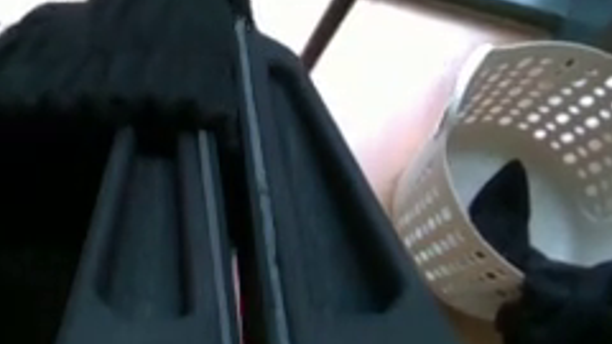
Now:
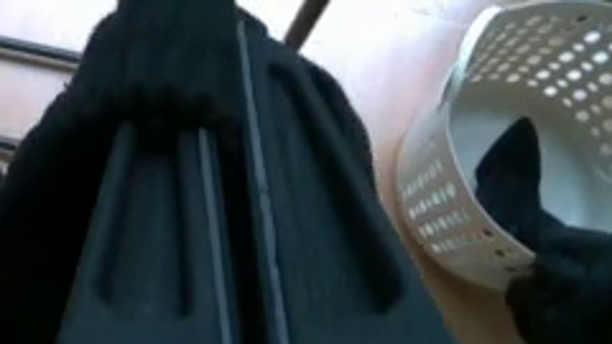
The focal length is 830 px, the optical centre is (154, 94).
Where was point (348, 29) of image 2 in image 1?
[350, 71]
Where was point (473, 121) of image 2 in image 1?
[467, 158]
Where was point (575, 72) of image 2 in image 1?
[563, 115]
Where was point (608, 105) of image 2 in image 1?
[593, 148]
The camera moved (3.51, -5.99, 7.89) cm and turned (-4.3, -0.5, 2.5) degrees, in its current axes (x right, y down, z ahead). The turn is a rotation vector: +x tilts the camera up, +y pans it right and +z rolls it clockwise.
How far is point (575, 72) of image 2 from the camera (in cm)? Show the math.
In image 1: (563, 115)
Lens distortion: small
Without the rotation = (563, 115) rotated by (4.3, 0.5, -2.5) degrees = (572, 35)
Disparity in y = 35 - 72 = -37 px
Pixels from centre = 35 - 94 = -59 px
Depth = (focal length * move down - pixels from centre * move ahead) / disparity = (830 * (-5.99) - (-59) * 7.89) / (-37) = (-4971.7 - (-465.51)) / (-37) = -4506.19 / (-37) = 121.8 cm
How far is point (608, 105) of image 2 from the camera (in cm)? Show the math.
In image 1: (593, 148)
Lens distortion: small
Without the rotation = (593, 148) rotated by (4.3, 0.5, -2.5) degrees = (602, 66)
Disparity in y = 66 - 105 = -39 px
Pixels from centre = 66 - 94 = -28 px
Depth = (focal length * move down - pixels from centre * move ahead) / disparity = (830 * (-5.99) - (-28) * 7.89) / (-39) = (-4971.7 - (-220.92)) / (-39) = -4750.78 / (-39) = 121.8 cm
